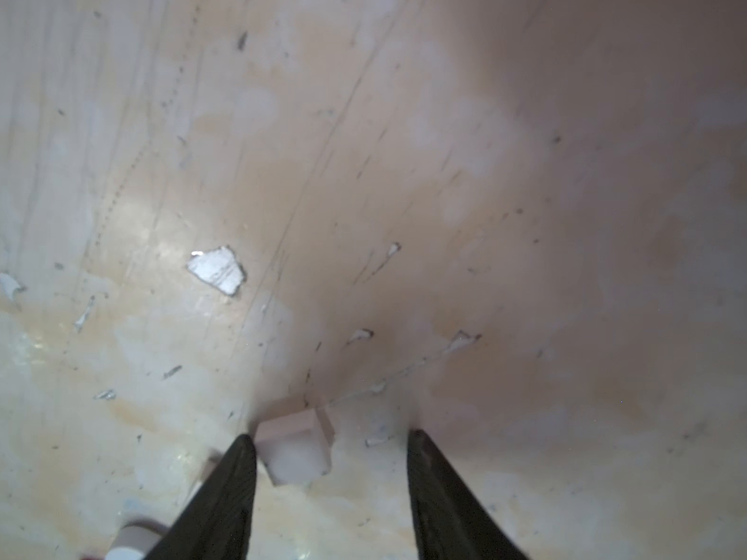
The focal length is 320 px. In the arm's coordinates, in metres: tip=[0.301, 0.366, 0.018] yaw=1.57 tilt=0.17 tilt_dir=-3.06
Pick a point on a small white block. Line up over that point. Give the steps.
Small white block: at (296, 451)
Where the gripper would land: (332, 451)
Error right in the image ≈ -0.010 m
Error up in the image ≈ 0.006 m
Image right, in the arm's axes = (cos(yaw), sin(yaw)) = (cos(1.57), sin(1.57)) = (0.001, 1.000)
Image up, in the arm's axes = (-sin(yaw), cos(yaw)) = (-1.000, 0.001)
Move = error right · image right + error up · image up = -0.010 · (0.001, 1.000) + 0.006 · (-1.000, 0.001) = (-0.006, -0.010) m
Goal = tip + move = (0.301, 0.366) + (-0.006, -0.010) = (0.295, 0.356) m
Length of the move = √((-0.006)² + (-0.010)²) = 0.012 m
Lined up to begin with (within 0.02 m)? 0.012 < 0.02, so yes
